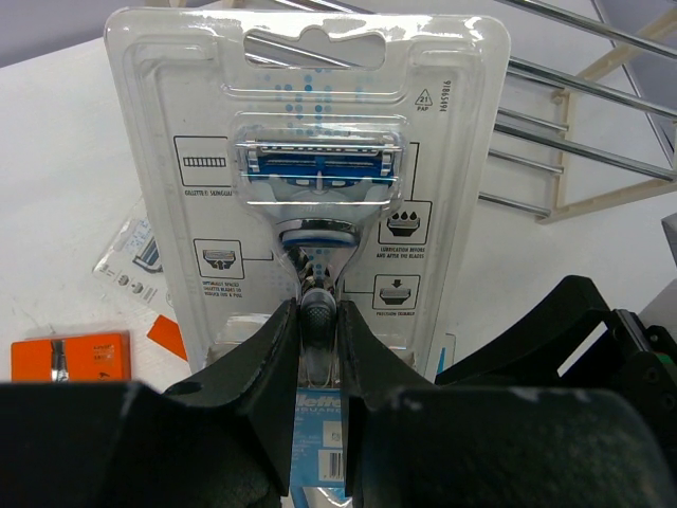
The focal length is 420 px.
When the spot at pixel [522, 375] and the spot at pixel [661, 36] are compared by camera distance, the farther is the spot at pixel [661, 36].
When the spot at pixel [111, 149] and the spot at pixel [626, 153] are compared by camera distance, the farther is the spot at pixel [626, 153].
When the spot at pixel [322, 121] and the spot at pixel [114, 365] are compared by camera distance, the farther is the spot at pixel [114, 365].
The spot at pixel [184, 212] lies at roughly 13.5 cm from the camera.
Straight-line distance, the spot at pixel [111, 149] to the spot at pixel [626, 153]: 67.2 cm.
The vector from the spot at pixel [522, 375] to the spot at pixel [661, 36] has a length of 43.2 cm.
